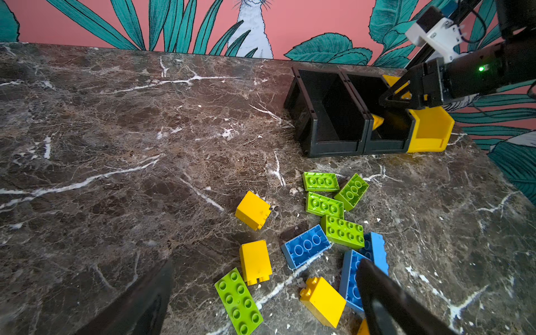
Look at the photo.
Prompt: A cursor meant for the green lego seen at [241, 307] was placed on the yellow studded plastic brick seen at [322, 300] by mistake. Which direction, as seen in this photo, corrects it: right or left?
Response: Left

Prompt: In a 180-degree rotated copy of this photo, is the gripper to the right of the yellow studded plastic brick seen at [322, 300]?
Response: Yes

